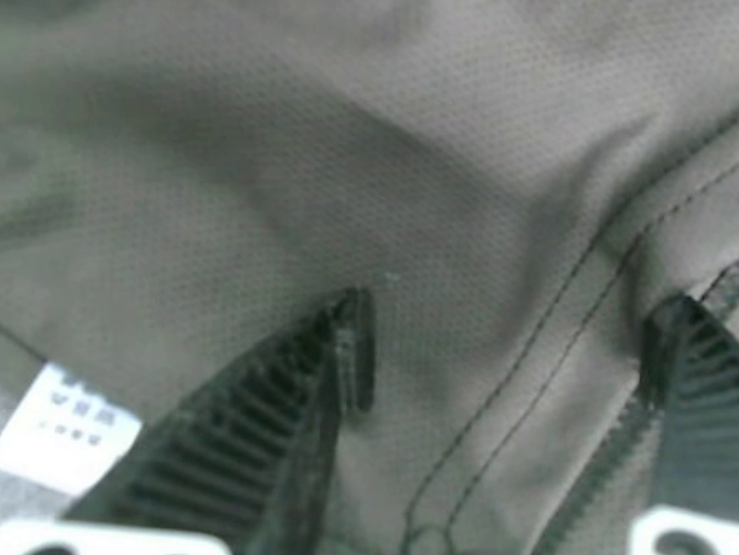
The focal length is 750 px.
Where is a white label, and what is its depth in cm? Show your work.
Position in the image: (63, 416)
Edge pixels: (36, 483), (95, 393)
Size in the image = √((95 - 36)² + (483 - 393)²) = 108 px
Physical size ≈ 1.9 cm
Distance from the camera = focal length · physical size / size in the image = 750 · 1.9 / 108 = 13.2 cm
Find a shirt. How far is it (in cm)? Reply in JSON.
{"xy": [337, 72], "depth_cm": 13.2}
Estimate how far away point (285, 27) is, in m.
0.13
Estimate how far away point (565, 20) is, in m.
0.14
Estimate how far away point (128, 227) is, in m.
0.14
